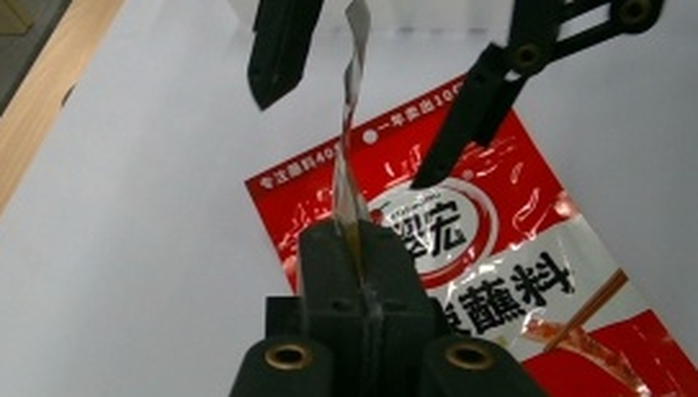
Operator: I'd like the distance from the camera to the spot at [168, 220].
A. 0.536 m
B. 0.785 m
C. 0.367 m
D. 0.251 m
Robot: C
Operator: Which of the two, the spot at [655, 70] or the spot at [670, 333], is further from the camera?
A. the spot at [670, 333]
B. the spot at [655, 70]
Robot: B
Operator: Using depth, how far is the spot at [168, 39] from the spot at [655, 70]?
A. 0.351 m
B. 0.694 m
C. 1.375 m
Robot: A
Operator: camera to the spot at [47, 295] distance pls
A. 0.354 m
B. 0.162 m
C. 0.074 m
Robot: A
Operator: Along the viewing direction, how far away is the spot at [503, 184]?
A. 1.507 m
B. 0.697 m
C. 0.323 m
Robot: C
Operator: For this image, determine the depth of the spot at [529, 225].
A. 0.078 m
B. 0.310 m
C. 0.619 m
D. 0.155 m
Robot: B
